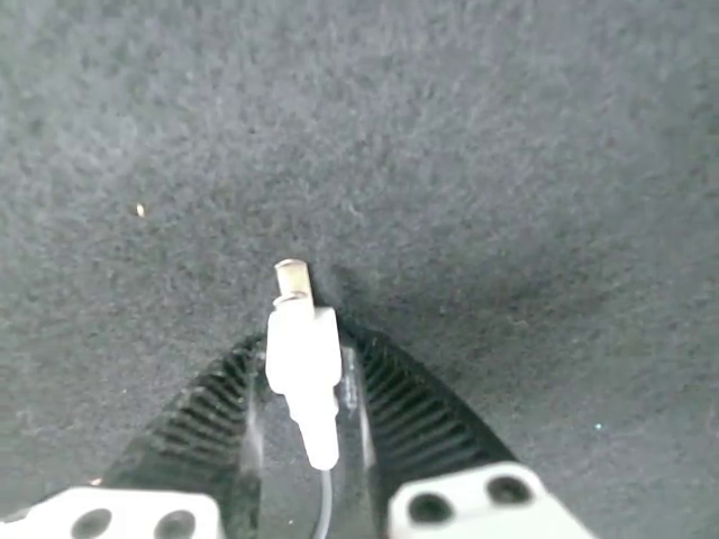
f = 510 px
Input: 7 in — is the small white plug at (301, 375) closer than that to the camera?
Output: Yes.
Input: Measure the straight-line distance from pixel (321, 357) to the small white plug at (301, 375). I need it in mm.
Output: My estimate is 6 mm.
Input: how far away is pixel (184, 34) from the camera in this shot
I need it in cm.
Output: Pixel (184, 34) sits about 9.7 cm away.
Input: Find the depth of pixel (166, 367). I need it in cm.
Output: Estimated at 14.3 cm.
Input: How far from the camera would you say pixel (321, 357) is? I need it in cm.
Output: The camera is 11.6 cm from pixel (321, 357).
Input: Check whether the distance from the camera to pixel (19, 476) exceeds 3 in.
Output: Yes.
